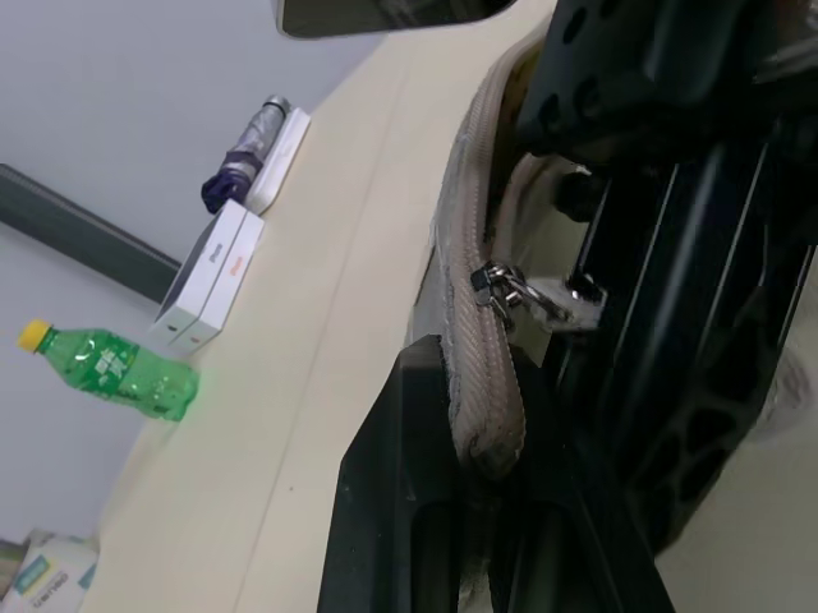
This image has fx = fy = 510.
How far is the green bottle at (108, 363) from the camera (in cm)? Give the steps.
Real size ~ 5.6 cm
Opposite edges: (97, 395), (119, 336)
Apparent size = sqrt((119 - 97)**2 + (395 - 336)**2) = 63 px
Distance from the camera = focal length * real size / apparent size = 510 * 5.6 / 63 = 45.3 cm
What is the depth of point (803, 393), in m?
0.120
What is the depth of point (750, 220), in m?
0.070
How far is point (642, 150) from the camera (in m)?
0.074
